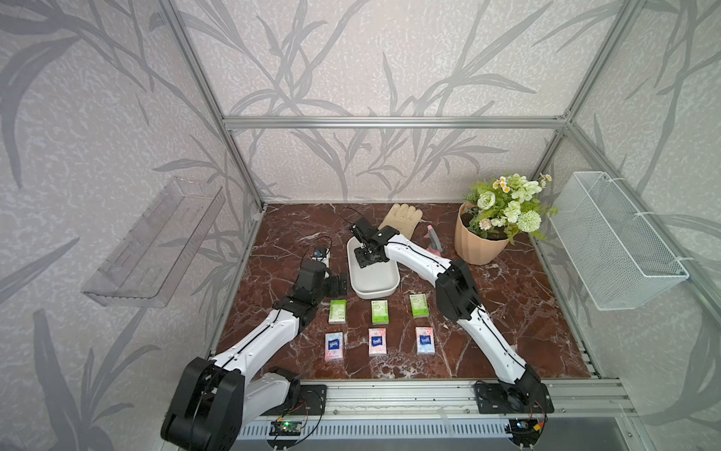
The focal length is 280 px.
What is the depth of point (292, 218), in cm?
118.3
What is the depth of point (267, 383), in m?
0.591
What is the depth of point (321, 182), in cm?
119.3
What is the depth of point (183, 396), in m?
0.414
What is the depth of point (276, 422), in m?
0.709
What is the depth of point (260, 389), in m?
0.554
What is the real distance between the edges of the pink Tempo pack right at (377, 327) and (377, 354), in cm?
7.6
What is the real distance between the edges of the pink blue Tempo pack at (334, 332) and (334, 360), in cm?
7.7
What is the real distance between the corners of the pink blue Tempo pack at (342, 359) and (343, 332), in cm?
7.5
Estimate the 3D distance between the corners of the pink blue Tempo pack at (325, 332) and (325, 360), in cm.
7.8
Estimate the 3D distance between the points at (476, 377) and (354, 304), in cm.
42.2
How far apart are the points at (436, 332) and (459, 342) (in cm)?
7.2
